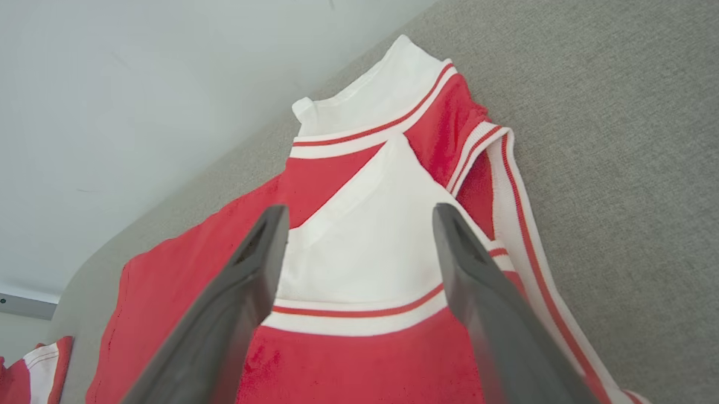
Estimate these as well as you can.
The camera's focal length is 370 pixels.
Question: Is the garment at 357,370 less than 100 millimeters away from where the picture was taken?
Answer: no

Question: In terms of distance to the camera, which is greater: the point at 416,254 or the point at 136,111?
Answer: the point at 136,111

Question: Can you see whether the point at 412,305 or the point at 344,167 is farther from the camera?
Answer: the point at 344,167

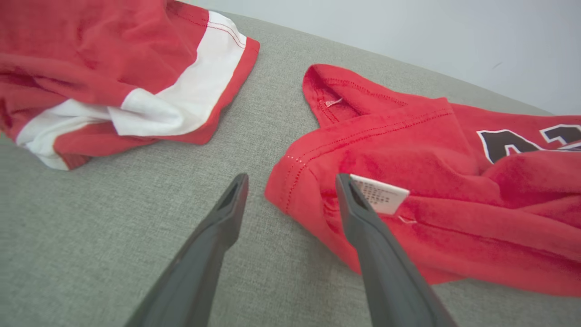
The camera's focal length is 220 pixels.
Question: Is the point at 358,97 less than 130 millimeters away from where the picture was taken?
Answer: no

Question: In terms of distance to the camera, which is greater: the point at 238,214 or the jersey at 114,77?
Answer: the jersey at 114,77

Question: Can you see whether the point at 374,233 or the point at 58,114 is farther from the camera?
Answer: the point at 58,114

